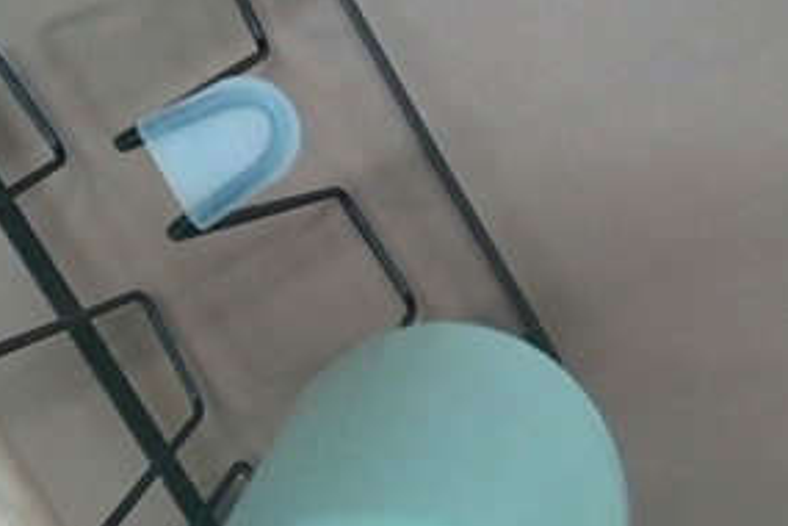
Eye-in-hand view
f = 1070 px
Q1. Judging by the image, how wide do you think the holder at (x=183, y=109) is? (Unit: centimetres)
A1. 2.5 centimetres

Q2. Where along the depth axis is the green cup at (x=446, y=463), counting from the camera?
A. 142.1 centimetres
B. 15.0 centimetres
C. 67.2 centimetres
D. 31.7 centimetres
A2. B

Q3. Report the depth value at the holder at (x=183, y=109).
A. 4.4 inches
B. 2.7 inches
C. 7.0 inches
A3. C

